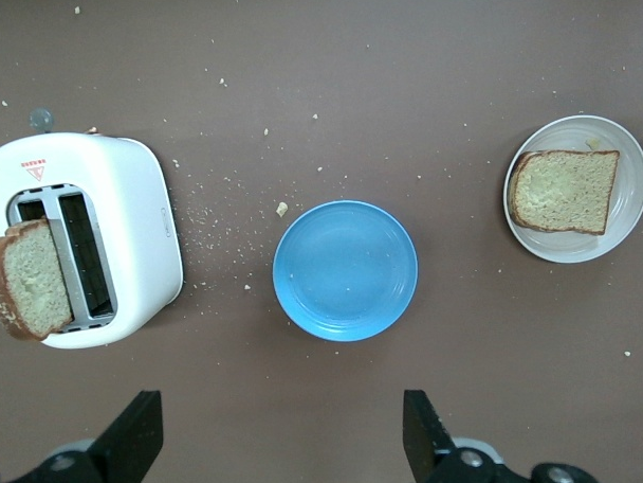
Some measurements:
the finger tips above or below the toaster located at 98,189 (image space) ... Below.
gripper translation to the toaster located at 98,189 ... 7.8 inches left, 3.7 inches up, 9.7 inches forward.
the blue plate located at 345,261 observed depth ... 22.6 inches.
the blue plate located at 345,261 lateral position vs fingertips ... 2.3 inches right.
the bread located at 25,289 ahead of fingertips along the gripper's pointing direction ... 8.0 inches.
